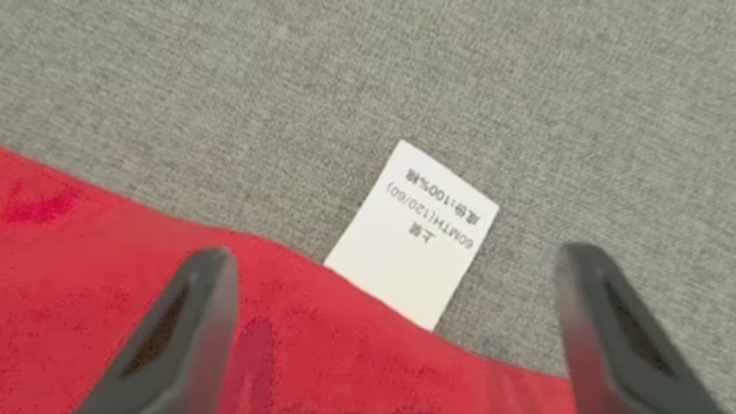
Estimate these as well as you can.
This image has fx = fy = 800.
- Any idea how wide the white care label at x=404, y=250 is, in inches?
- 1.0in
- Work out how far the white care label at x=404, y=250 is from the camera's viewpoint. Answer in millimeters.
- 162mm
